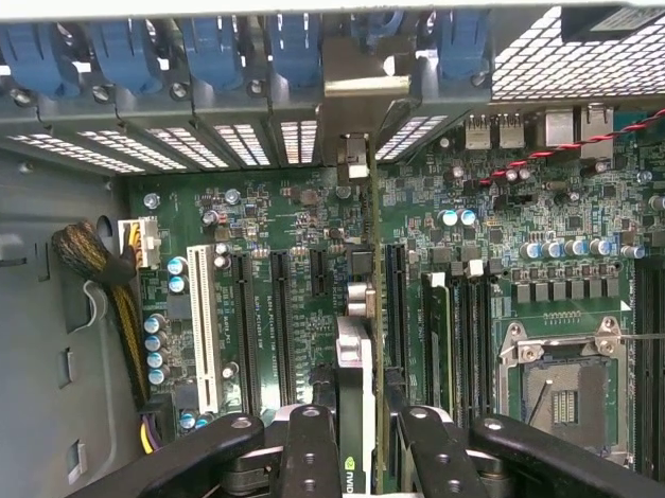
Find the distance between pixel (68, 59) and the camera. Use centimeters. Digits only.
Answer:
10.1
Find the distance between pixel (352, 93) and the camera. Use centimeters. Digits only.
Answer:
10.6
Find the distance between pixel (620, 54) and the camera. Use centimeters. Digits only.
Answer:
14.2
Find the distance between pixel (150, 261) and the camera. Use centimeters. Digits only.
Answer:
20.1
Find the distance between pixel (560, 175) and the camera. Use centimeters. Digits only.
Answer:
23.0
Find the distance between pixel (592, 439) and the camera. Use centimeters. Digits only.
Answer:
23.7
